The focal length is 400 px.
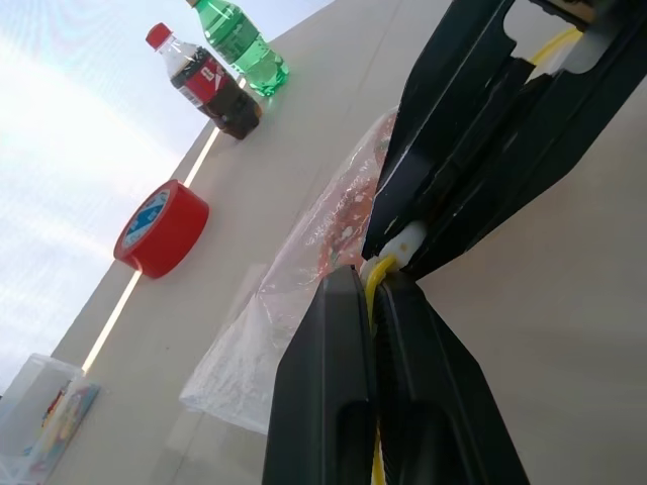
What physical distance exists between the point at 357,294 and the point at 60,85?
81.2 centimetres

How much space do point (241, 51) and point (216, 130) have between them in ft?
0.499

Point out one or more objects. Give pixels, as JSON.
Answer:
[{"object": "floppy clear plastic bag", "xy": [294, 302]}]

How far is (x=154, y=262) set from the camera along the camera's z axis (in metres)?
0.445

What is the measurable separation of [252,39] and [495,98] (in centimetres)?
51.5

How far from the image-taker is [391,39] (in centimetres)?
41.7

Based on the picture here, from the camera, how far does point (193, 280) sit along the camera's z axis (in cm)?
39.2

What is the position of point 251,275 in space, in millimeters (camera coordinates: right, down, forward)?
(-58, 24, 320)

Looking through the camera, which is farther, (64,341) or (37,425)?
(64,341)

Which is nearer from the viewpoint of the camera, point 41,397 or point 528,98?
point 528,98

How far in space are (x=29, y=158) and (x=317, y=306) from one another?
2.554 feet

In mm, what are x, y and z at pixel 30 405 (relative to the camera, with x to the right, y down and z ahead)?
(-286, 156, 387)

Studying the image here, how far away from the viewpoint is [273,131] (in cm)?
48.8

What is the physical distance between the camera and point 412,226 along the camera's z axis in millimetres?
90

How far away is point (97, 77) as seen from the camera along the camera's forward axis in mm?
720

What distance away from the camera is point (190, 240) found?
1.476ft

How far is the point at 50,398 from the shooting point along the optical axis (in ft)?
1.243

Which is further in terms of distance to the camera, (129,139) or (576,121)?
(129,139)
